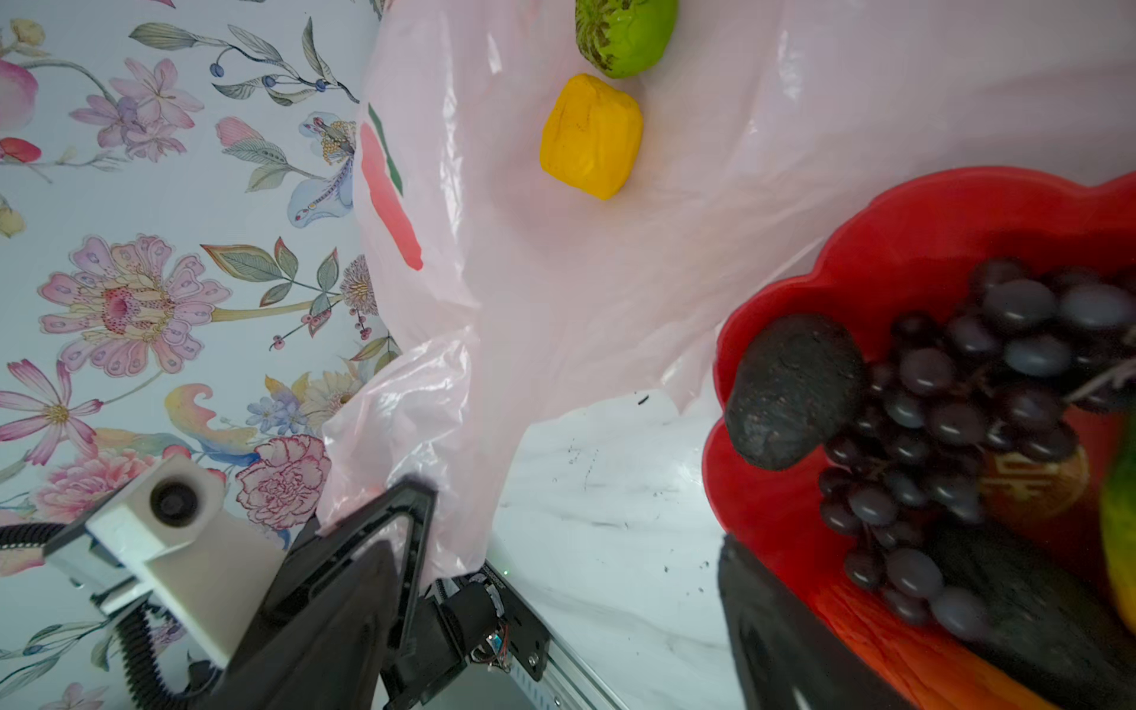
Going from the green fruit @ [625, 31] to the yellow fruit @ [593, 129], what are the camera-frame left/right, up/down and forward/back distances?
Left: 0.6 in, down: 1.6 in, forward: 1.3 in.

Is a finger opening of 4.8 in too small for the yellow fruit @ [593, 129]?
No.

